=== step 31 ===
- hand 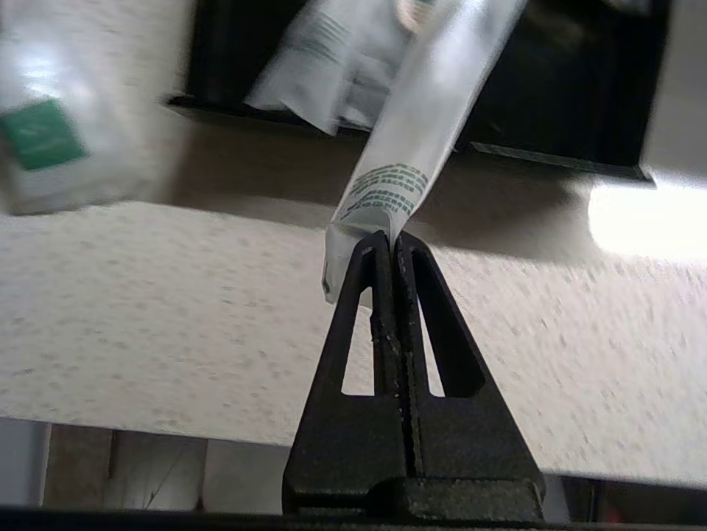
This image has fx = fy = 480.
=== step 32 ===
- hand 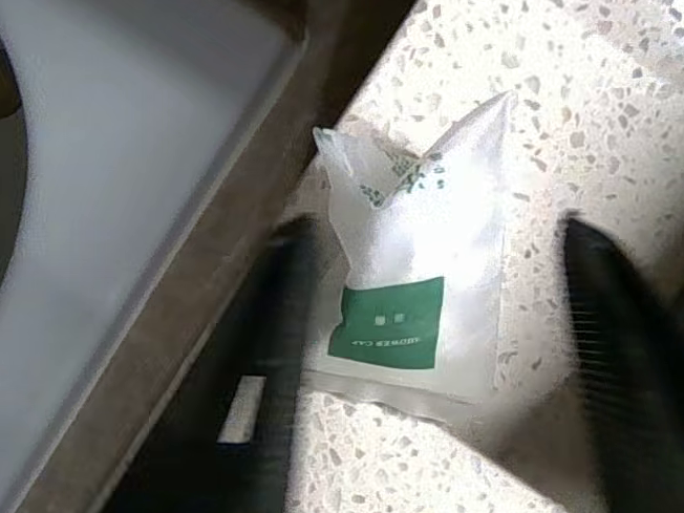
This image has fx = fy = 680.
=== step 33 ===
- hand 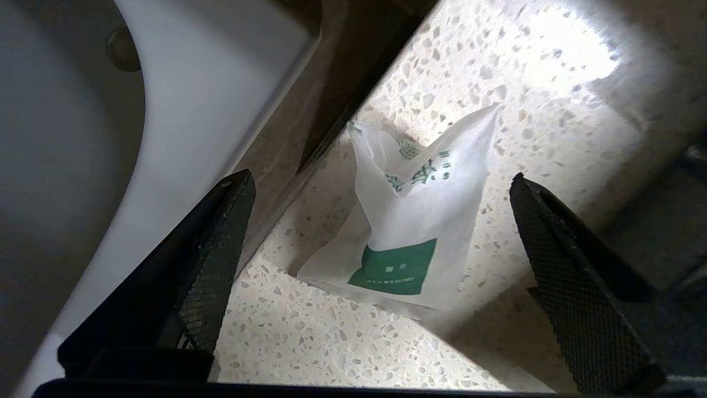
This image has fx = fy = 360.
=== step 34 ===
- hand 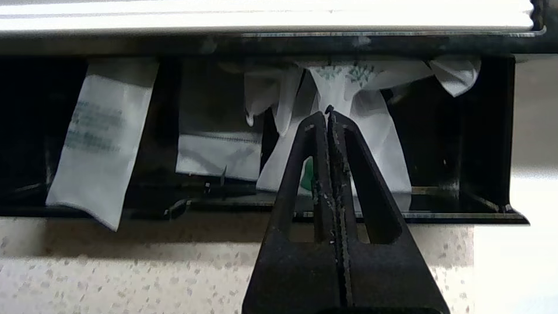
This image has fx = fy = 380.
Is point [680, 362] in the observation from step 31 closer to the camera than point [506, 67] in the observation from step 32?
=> No.
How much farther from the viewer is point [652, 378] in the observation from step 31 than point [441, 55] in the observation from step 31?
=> Approximately 120 millimeters.
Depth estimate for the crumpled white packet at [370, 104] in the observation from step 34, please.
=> Approximately 156 millimeters.
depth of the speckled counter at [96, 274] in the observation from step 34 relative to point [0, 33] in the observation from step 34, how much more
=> Approximately 76 millimeters.
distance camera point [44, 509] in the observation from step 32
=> Approximately 500 millimeters.
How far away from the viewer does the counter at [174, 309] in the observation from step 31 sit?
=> Approximately 250 millimeters.
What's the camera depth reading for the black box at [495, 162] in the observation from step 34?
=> Approximately 143 millimeters.
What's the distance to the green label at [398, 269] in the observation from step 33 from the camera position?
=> Approximately 125 millimeters.
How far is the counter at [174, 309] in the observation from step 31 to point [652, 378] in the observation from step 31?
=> Approximately 269 millimeters.
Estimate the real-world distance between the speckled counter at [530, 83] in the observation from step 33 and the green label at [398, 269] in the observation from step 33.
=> Approximately 93 millimeters.
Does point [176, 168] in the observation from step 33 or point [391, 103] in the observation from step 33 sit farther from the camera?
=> Point [176, 168] in the observation from step 33.
